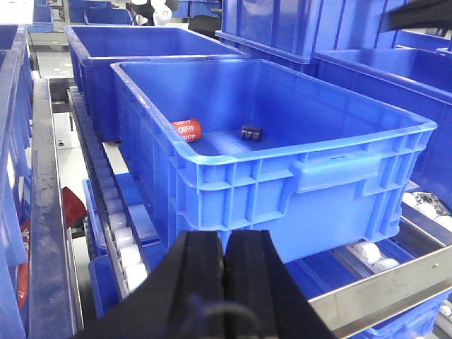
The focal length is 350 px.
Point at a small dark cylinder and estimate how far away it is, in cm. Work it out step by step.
Position in the image: (251, 132)
Edge pixels: (241, 132), (262, 134)
Span in pixels = sqrt((262 - 241)^2 + (134 - 132)^2) = 21 px
True span: about 4.5 cm
Depth = focal length * true span / span in pixels = 350 * 4.5 / 21 = 75.0 cm
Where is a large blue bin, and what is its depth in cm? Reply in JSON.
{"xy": [296, 166], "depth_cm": 33.7}
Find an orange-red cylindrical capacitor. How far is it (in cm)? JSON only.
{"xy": [187, 129], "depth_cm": 69.7}
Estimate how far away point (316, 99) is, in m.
0.597
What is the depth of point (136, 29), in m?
1.015
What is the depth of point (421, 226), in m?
0.547
